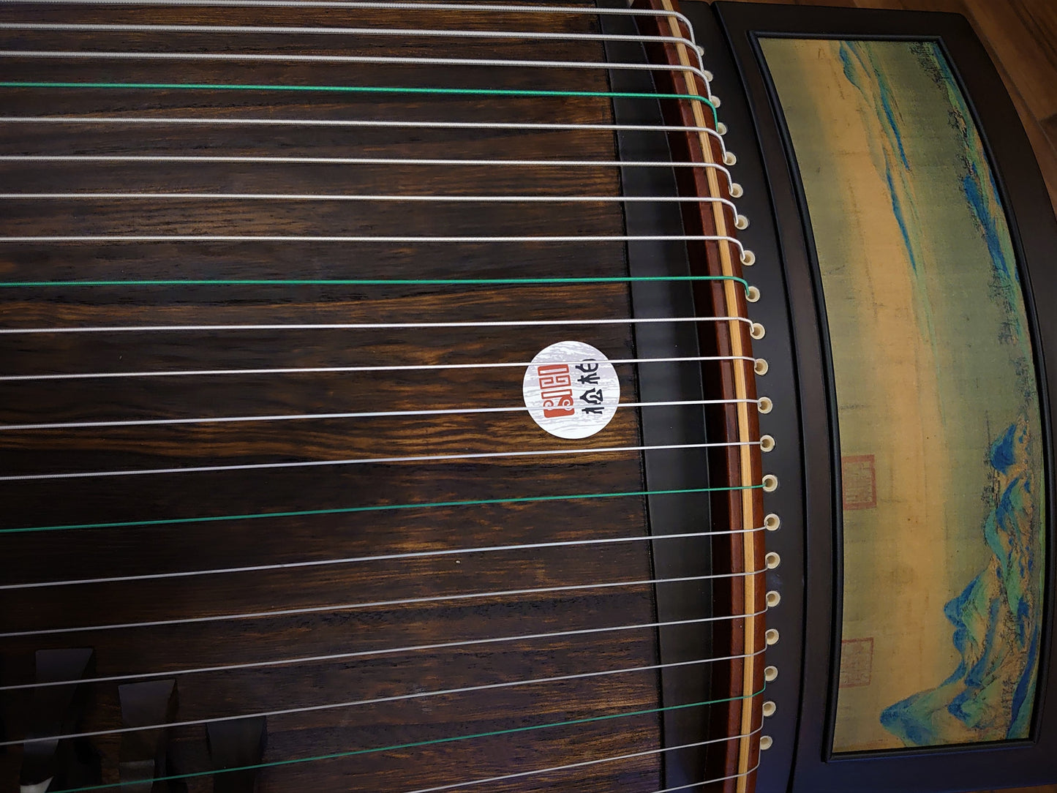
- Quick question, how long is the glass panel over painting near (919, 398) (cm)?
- Around 26.5 cm
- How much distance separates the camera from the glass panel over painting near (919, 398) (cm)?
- Around 40.6 cm
